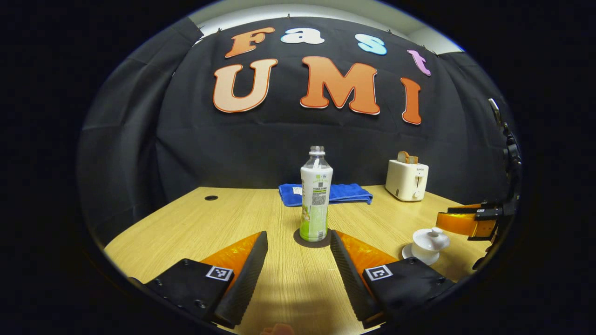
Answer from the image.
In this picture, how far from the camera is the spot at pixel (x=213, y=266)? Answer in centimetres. about 6.5 cm
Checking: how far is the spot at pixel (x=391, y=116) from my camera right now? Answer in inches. about 20.9 in
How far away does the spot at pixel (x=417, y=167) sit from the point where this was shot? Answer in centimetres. about 39.0 cm
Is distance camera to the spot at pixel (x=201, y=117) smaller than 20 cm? no
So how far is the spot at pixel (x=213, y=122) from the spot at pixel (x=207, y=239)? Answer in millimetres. about 524 mm
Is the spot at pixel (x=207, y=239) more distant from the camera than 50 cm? no
